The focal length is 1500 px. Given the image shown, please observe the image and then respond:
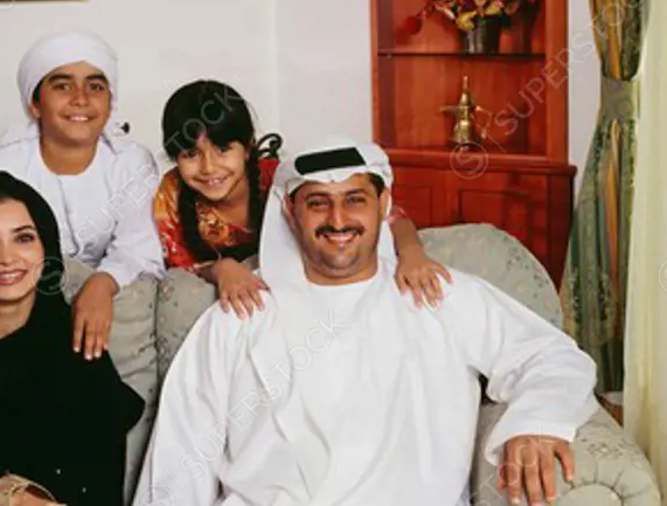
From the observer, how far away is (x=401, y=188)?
620cm

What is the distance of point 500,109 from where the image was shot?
6131mm

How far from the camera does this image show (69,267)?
10.3 ft

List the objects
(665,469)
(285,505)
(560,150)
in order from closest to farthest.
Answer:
(285,505), (665,469), (560,150)

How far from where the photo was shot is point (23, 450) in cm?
275

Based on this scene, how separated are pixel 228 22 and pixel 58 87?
3.67 meters

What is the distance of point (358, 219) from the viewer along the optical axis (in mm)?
2835

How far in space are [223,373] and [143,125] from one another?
13.5ft

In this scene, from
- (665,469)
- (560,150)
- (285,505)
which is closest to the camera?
(285,505)

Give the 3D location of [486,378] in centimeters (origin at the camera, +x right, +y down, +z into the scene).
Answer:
(30, 24, 294)

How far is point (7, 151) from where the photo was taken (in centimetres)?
327

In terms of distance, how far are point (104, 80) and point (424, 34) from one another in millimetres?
3230

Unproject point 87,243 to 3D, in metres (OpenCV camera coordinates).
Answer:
(-0.55, -0.02, 3.31)

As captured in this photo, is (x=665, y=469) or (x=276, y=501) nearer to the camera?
(x=276, y=501)

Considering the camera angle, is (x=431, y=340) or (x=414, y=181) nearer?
(x=431, y=340)

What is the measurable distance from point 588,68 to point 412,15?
1051 mm

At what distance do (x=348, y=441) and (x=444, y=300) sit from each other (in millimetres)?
332

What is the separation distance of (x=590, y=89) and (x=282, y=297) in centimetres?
284

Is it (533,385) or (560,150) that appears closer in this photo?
(533,385)

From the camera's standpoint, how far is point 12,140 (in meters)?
3.33

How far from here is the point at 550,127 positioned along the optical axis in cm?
570

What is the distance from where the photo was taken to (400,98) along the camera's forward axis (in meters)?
6.37

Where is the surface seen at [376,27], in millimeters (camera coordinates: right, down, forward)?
(179, -942, 6305)
